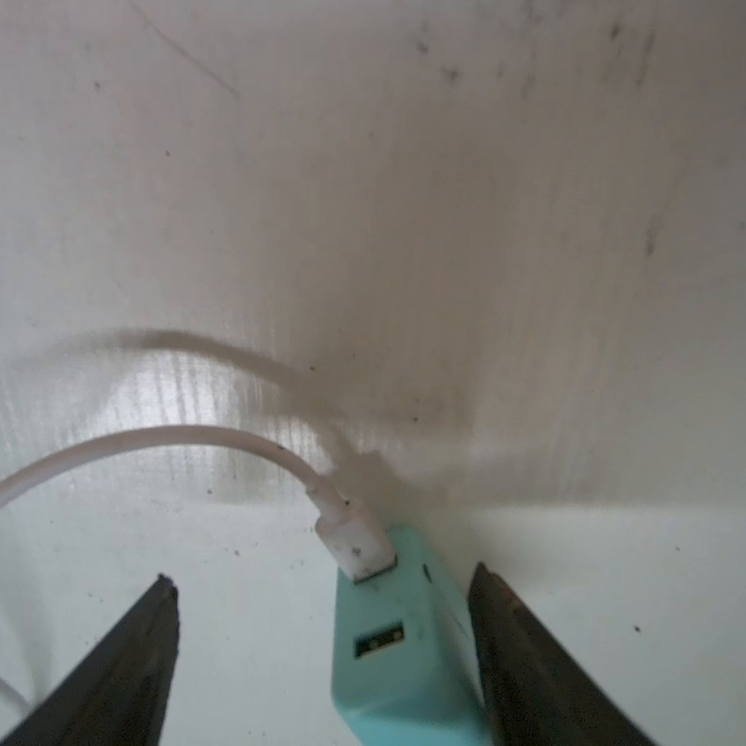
| the teal plastic charging adapter seen at column 403, row 672 left-right offset (meters) | right by 0.016 |
| the teal plastic charging adapter seen at column 403, row 672 camera depth (meters) | 0.081 |
